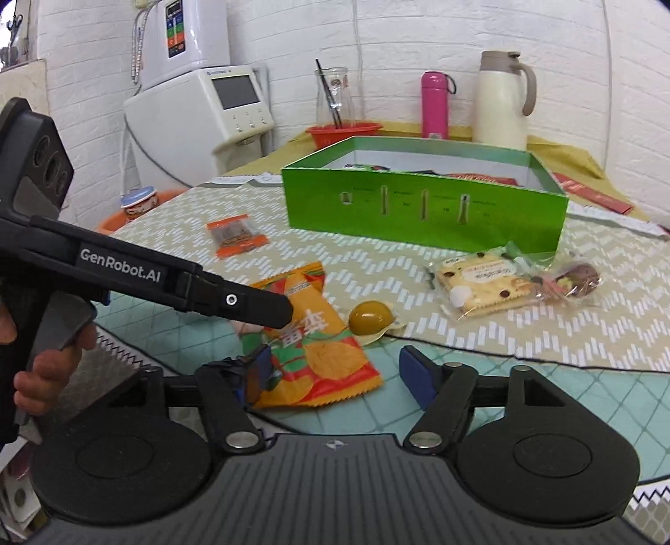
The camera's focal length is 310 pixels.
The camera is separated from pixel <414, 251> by 278 mm.
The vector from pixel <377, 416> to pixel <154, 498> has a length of 127 mm.
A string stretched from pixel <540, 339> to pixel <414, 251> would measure 139 mm.
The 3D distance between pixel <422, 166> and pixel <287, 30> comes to 642 mm.
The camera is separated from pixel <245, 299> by 129 mm.
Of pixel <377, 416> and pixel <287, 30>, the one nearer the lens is pixel <377, 416>.
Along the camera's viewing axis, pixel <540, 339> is 172 mm out.
